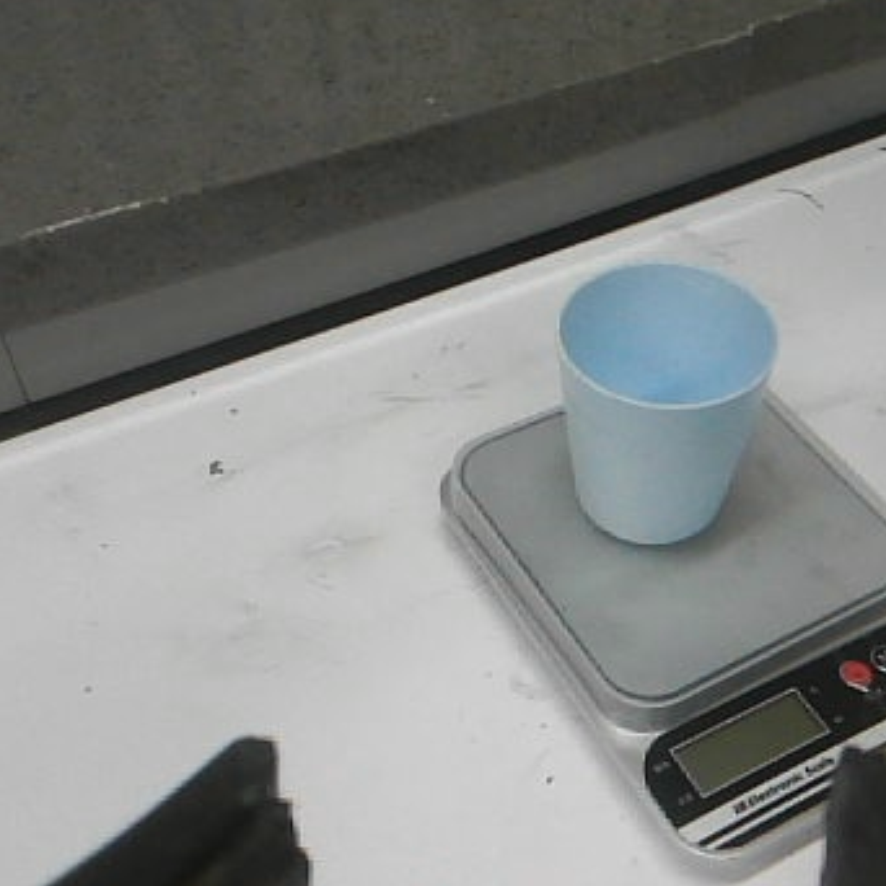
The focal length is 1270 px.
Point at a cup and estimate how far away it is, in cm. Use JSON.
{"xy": [664, 345], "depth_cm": 46.1}
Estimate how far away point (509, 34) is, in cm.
60.4
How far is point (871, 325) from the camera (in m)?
0.622
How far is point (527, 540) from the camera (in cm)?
47.3
